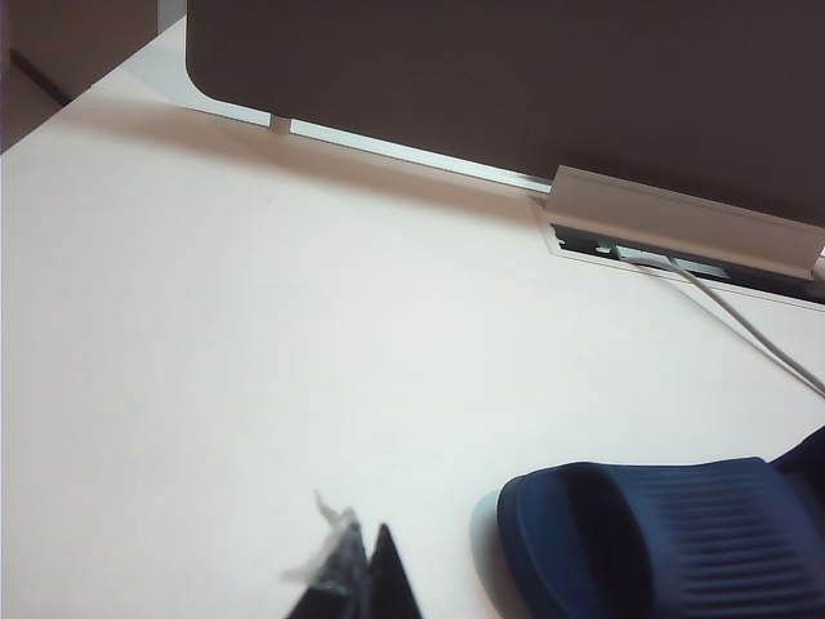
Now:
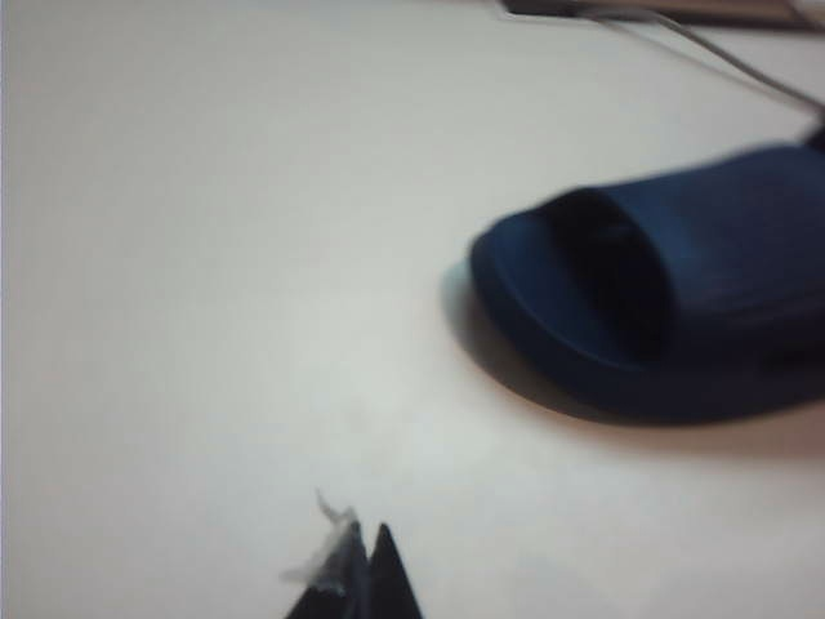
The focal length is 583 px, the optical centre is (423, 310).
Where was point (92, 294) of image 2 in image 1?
[205, 478]
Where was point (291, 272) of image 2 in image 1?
[355, 482]
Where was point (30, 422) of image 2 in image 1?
[147, 587]
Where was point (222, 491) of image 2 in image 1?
out of view
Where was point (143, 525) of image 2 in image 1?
out of view
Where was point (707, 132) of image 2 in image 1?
[715, 396]
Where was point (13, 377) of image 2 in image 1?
[140, 544]
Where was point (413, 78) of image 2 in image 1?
[474, 306]
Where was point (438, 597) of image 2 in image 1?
out of view
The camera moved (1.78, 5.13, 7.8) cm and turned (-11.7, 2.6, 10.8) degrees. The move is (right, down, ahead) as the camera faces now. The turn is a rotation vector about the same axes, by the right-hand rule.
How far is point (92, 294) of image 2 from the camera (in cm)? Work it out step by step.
In image 1: (205, 478)
Lens distortion: small
Corrected for the turn = (205, 478) rotated by (11.7, -2.6, -10.8) degrees = (208, 396)
Disparity in x = 208 - 92 = 116 px
Pixels from centre = 208 - 423 = -215 px
Depth = (focal length * move right - pixels from centre * move ahead) / disparity = (583 * 1.78 - (-215) * 7.8) / 116 = (1037.74 - (-1677)) / 116 = 2714.74 / 116 = 23.4 cm
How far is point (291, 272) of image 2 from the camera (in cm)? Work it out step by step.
In image 1: (355, 482)
Lens distortion: small
Corrected for the turn = (355, 482) rotated by (11.7, -2.6, -10.8) degrees = (353, 371)
Disparity in y = 371 - 272 = 99 px
Pixels from centre = 371 - 310 = 61 px
Depth = (focal length * move down - pixels from centre * move ahead) / disparity = (583 * 5.13 - 61 * 7.8) / 99 = (2990.79 - 475.8) / 99 = 2514.99 / 99 = 25.4 cm
